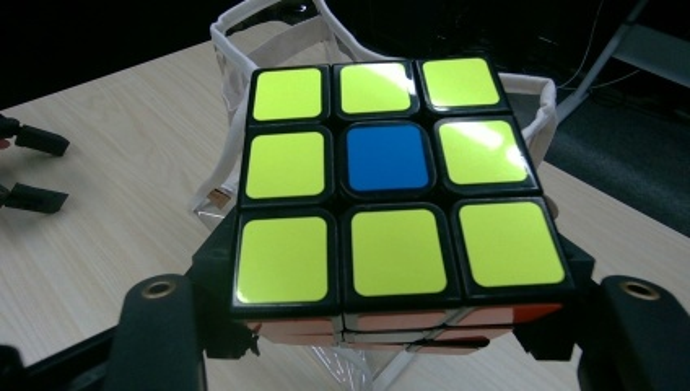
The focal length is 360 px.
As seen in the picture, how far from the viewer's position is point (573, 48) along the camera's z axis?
190.0 centimetres

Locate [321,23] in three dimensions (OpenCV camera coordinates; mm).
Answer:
(-20, -150, 309)

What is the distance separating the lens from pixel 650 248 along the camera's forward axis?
0.386 meters

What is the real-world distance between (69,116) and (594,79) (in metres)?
2.042

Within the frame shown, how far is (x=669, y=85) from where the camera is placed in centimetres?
180.7

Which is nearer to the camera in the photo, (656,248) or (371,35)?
(656,248)

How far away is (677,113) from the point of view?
180.7 centimetres

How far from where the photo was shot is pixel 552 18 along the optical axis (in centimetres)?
191.6

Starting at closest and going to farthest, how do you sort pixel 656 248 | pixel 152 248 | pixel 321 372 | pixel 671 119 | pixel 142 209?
1. pixel 321 372
2. pixel 152 248
3. pixel 142 209
4. pixel 656 248
5. pixel 671 119

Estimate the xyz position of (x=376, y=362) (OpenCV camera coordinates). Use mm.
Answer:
(26, 134, 282)

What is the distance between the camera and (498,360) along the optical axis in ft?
0.957

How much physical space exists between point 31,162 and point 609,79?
92.49 inches

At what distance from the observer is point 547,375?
28.8 centimetres

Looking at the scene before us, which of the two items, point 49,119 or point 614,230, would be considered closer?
point 614,230

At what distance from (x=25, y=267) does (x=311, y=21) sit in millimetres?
329

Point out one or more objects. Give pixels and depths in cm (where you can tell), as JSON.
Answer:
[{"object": "bag", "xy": [231, 49], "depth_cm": 23.0}, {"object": "cube", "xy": [391, 184]}]

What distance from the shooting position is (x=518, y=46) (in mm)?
1856

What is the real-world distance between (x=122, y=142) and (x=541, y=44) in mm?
2265
